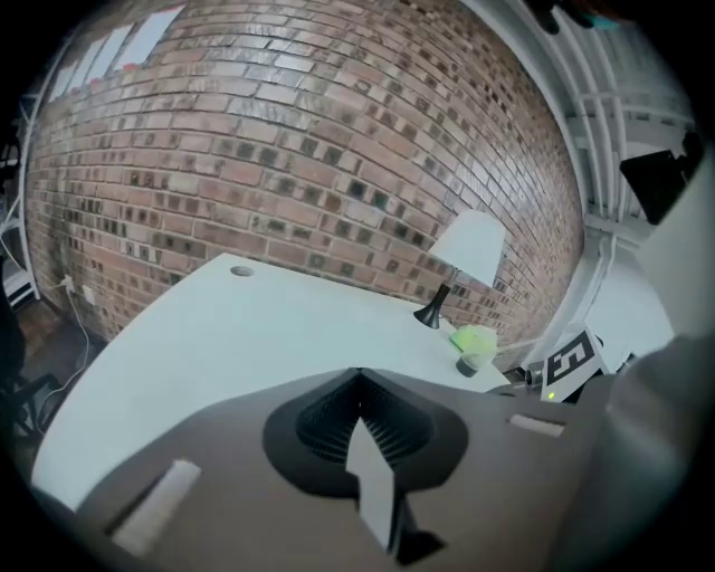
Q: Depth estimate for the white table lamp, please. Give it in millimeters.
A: ~370 mm.
